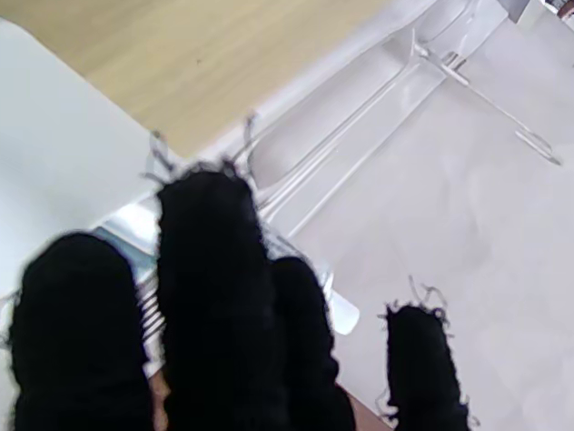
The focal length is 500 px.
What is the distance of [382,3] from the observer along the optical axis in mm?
723

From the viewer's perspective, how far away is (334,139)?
0.633 metres

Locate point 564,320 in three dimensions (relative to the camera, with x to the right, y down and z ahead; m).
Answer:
(0.382, 0.145, 0.630)

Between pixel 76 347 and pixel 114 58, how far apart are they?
275mm

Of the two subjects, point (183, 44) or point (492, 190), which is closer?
point (183, 44)

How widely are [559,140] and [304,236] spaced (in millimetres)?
483

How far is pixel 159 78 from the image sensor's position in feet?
1.236

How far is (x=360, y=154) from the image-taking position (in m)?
0.647

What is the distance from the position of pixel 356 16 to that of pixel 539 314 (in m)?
0.470

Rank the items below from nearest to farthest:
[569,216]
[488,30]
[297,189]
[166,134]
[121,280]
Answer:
[121,280]
[166,134]
[297,189]
[569,216]
[488,30]

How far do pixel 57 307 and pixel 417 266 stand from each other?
1.929 feet

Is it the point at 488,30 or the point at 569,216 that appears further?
the point at 488,30

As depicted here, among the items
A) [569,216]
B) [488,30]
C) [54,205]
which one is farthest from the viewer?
[488,30]

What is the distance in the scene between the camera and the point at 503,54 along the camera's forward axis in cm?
83.1

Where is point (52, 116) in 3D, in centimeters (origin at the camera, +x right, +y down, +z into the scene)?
(-8.7, -3.7, 20.4)

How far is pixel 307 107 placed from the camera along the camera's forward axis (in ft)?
2.110

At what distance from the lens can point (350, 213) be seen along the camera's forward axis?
63.2cm

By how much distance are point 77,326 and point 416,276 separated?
0.582 m

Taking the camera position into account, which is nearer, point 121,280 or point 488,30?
point 121,280

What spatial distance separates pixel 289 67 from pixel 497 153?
35.8cm

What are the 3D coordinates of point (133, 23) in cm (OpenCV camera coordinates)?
(-8.7, -11.2, 30.9)

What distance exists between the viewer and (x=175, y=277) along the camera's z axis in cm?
8.8

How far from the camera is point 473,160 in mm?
716
